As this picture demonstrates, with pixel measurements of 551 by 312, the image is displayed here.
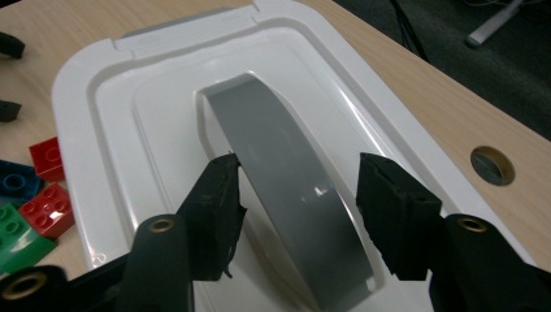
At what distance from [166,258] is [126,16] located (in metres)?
0.399

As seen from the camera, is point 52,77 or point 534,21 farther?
point 534,21

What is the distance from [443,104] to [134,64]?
340 millimetres

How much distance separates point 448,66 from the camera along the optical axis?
129.8cm

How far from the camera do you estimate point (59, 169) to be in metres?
0.240

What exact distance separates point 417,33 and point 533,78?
22.41 inches

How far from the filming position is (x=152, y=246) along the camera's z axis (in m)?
0.060

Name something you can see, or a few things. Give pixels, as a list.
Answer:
- grey arched handle (286, 195)

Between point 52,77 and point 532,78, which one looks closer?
point 52,77

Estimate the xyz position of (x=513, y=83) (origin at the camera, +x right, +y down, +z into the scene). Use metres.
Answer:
(1.101, -0.331, 1.292)

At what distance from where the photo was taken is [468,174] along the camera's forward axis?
0.301 metres

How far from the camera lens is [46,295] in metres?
0.052

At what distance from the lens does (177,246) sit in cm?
6.0

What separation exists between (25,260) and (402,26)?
1617 mm

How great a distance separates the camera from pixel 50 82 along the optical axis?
0.302m

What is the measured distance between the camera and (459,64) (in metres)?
1.314

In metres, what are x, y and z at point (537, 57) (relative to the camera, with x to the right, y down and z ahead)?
(1.300, -0.485, 1.393)
